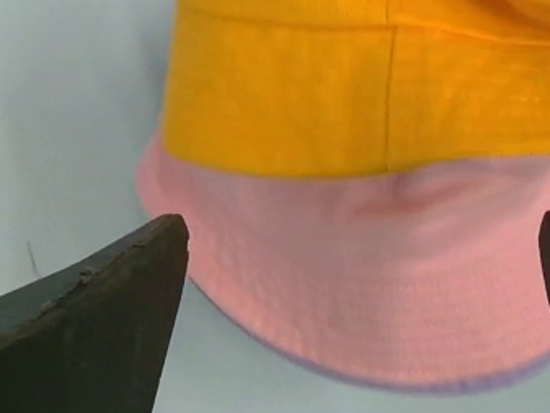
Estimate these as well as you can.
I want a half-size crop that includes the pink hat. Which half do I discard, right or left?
left
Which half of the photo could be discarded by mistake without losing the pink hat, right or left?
left
